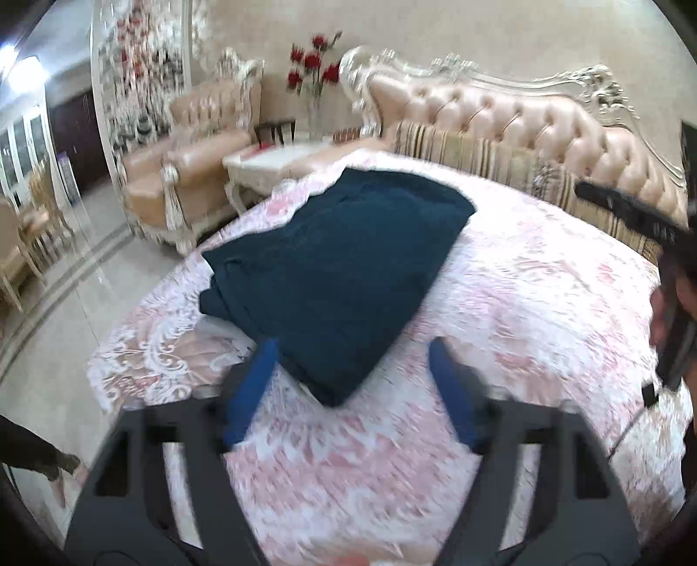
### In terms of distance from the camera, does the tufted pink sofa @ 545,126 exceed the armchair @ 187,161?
no

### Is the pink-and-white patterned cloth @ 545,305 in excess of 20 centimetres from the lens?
yes

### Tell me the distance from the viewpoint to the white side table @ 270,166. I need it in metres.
1.030 metres from the camera.

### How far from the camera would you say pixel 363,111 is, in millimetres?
Roughly 948 millimetres.

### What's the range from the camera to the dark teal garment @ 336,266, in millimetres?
Approximately 240 millimetres.

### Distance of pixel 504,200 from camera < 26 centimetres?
no

